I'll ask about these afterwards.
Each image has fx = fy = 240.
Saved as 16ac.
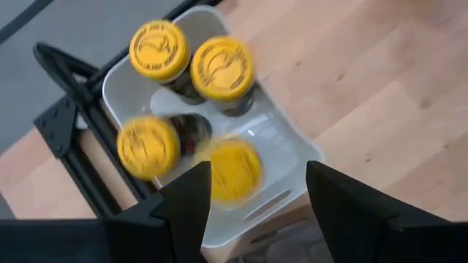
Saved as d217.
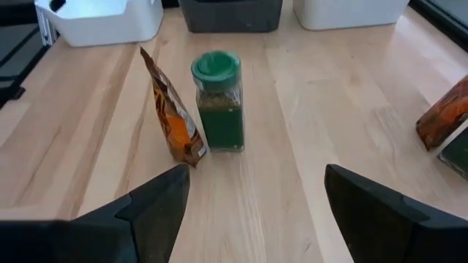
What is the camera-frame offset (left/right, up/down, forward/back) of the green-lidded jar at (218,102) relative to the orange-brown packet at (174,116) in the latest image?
3.7 cm to the right; 1.3 cm up; 1.1 cm forward
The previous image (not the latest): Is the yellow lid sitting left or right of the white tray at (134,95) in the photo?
Right
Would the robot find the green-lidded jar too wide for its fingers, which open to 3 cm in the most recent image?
Yes
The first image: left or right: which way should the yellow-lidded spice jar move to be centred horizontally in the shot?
Right
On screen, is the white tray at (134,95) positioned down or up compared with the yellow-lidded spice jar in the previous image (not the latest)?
Up
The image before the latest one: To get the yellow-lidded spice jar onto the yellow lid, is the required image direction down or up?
Up
